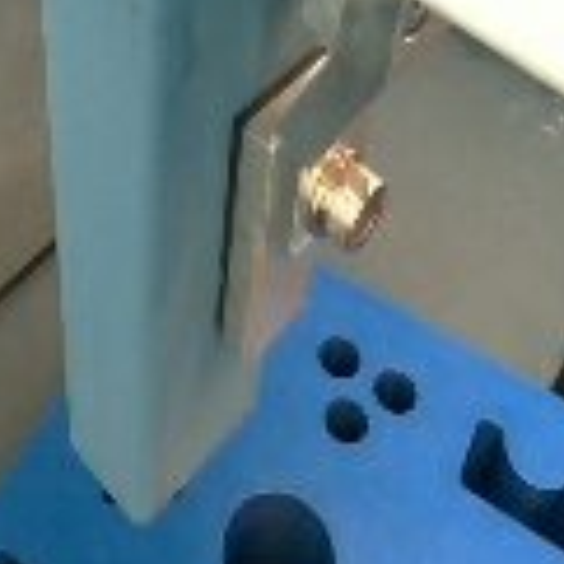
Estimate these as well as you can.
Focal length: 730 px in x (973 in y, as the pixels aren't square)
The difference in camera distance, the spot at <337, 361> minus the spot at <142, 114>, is 23.9 centimetres.
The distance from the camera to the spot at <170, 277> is 12.4 centimetres.
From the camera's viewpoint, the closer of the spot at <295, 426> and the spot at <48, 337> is the spot at <295, 426>.
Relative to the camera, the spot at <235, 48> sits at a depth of 11.2 centimetres.
